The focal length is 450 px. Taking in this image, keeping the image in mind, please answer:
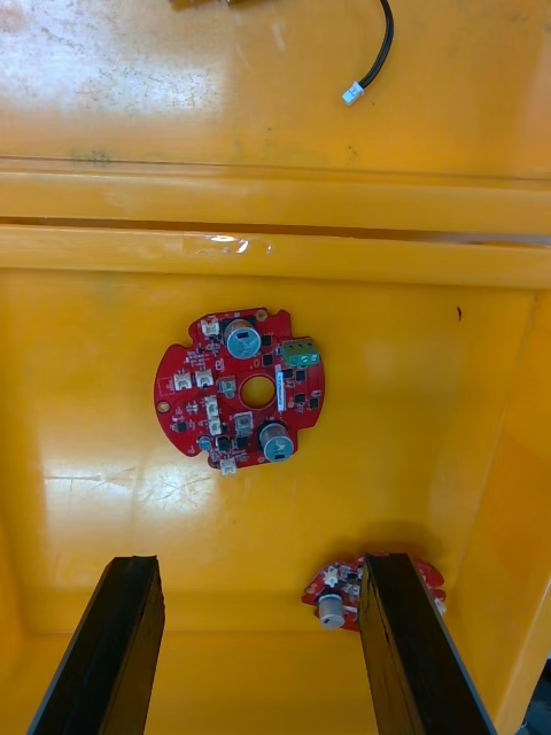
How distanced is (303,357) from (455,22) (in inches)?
6.31

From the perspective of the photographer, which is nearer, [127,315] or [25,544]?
[127,315]

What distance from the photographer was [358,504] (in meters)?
0.284

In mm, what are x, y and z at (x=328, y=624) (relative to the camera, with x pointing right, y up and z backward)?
(42, -175, -293)

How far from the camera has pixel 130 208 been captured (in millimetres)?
153

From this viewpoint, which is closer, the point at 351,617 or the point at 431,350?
the point at 431,350

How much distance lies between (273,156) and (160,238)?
0.271 ft

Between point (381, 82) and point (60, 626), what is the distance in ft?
1.273

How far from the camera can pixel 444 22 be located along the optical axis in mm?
190

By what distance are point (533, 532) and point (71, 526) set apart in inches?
10.60

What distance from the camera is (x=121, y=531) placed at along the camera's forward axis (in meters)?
0.285

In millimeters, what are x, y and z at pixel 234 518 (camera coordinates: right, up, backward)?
(-19, -102, -284)

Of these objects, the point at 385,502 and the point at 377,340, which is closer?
the point at 377,340

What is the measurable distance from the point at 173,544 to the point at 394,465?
0.149m

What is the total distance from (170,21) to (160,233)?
0.102 metres

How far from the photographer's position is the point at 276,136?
0.204m

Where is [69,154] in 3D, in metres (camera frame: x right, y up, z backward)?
(-0.089, 0.092, -0.204)

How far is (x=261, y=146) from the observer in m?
0.206

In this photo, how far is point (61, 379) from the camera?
0.245 meters

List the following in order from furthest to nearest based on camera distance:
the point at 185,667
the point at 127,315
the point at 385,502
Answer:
the point at 185,667 → the point at 385,502 → the point at 127,315

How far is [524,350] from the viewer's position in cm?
24.6

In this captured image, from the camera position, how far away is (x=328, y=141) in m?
0.206

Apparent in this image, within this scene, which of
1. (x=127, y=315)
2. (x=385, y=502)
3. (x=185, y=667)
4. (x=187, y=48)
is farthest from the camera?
(x=185, y=667)
